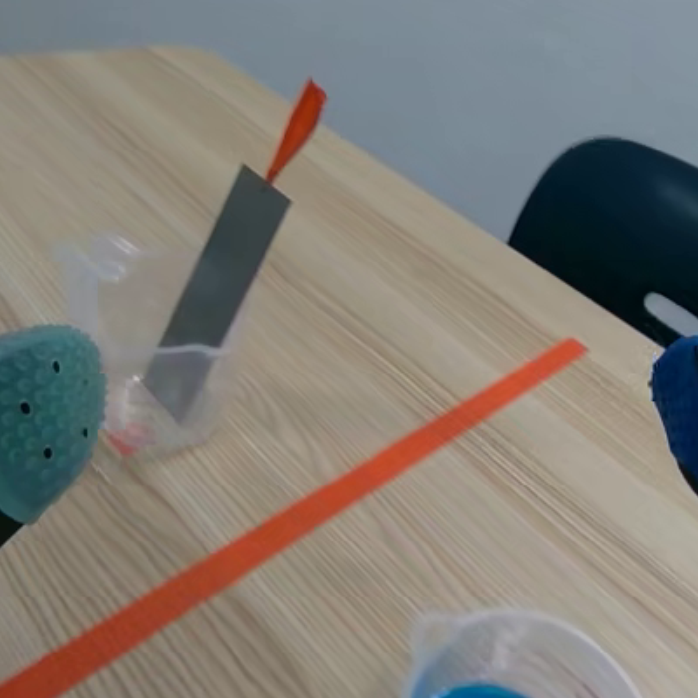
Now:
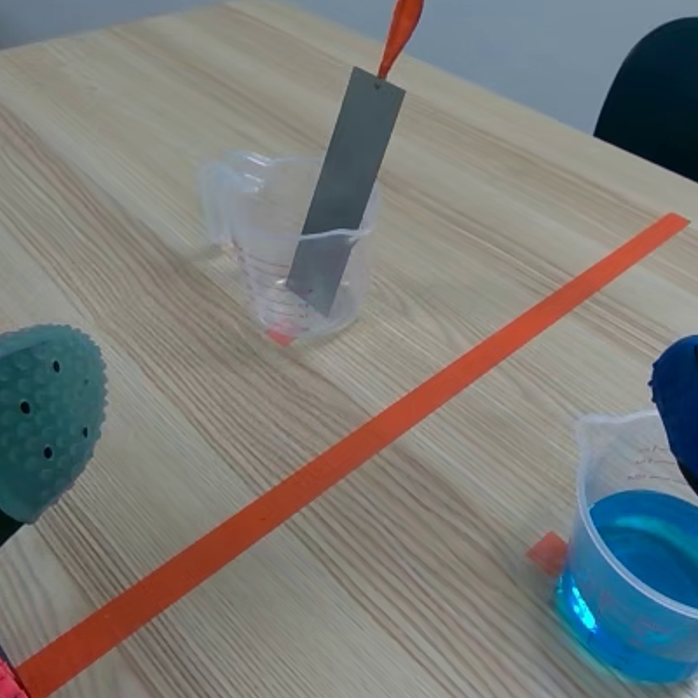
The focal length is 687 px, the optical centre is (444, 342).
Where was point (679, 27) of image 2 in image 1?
[601, 146]
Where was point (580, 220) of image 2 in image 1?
[477, 337]
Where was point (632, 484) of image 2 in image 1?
[473, 679]
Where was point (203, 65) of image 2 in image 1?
[109, 113]
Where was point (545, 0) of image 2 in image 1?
[482, 91]
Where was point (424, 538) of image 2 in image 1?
out of view
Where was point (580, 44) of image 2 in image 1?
[512, 138]
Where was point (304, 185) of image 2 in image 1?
[173, 279]
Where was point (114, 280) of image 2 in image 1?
out of view
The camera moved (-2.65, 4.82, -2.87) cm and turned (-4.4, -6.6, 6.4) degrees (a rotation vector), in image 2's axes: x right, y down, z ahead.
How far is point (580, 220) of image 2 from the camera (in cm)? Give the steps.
In image 1: (477, 337)
Lens distortion: small
Corrected for the turn = (477, 337) rotated by (4.4, 6.6, -6.4) degrees = (554, 276)
Parallax in y = 276 - 220 = 56 px
Pixels from centre = 276 - 342 = -66 px
Depth = (focal length * move down - pixels from centre * move ahead) / parallax = (687 * 4.82 - (-66) * (-2.87)) / 56 = (3311.34 - 189.42) / 56 = 3121.92 / 56 = 55.7 cm
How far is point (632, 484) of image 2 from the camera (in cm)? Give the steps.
In image 1: (473, 679)
Lens distortion: small
Corrected for the turn = (473, 679) rotated by (4.4, 6.6, -6.4) degrees = (585, 611)
Parallax in y = 611 - 484 = 127 px
Pixels from centre = 611 - 342 = 269 px
Depth = (focal length * move down - pixels from centre * move ahead) / parallax = (687 * 4.82 - 269 * (-2.87)) / 127 = (3311.34 - (-772.03)) / 127 = 4083.37 / 127 = 32.2 cm
